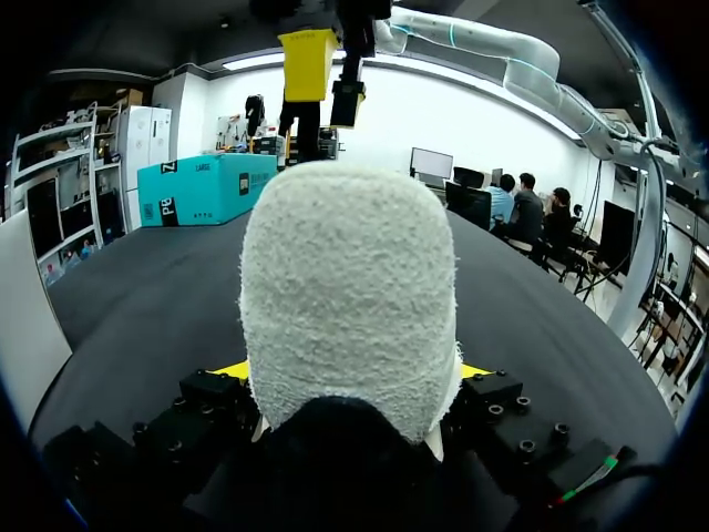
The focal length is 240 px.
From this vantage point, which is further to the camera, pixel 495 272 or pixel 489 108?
pixel 489 108

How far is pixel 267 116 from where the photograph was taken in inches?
104.94

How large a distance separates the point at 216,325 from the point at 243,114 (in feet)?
12.280

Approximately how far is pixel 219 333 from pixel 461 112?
12.549 ft

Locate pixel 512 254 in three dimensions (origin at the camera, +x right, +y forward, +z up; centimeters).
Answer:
(36.2, 44.1, 3.9)

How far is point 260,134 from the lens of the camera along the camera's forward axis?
2.584m

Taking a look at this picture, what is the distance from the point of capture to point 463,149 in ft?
9.278

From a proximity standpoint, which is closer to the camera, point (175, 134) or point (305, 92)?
point (305, 92)

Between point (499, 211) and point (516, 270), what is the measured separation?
7.229 feet

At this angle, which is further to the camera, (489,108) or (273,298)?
(489,108)

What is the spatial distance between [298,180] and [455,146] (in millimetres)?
3636

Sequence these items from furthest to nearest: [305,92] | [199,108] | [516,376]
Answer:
1. [199,108]
2. [516,376]
3. [305,92]

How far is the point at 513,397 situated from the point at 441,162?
3.399m

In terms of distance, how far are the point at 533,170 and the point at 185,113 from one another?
5616mm

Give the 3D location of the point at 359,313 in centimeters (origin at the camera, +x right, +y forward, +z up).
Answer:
(0.2, 5.3, -0.9)

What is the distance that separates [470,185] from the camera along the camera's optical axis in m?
1.683

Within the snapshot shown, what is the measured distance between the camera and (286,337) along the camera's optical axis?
55mm

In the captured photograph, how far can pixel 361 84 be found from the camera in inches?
6.13

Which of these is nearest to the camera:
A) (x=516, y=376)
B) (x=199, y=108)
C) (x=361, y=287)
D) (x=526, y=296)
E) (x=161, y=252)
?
(x=361, y=287)

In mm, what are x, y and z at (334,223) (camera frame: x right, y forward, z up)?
(-4, 50, 11)

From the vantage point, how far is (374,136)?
280.6 cm

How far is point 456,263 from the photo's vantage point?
351mm

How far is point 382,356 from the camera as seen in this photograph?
5.5 centimetres
